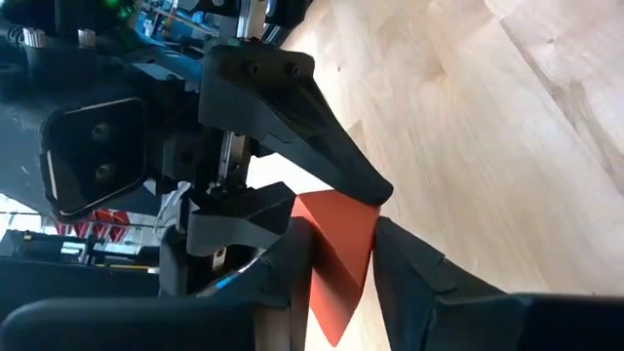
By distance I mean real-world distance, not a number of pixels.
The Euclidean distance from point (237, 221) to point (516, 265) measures 6.0 inches.
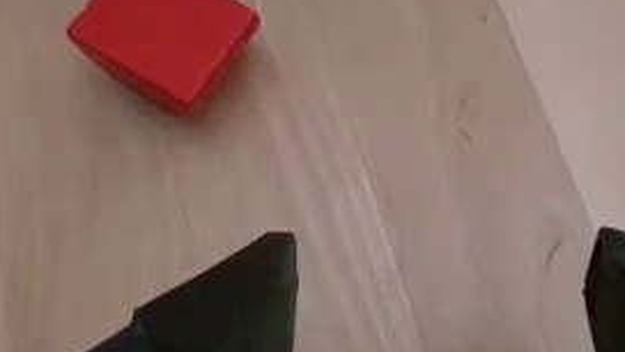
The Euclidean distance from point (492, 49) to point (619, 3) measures 1.5 inches.
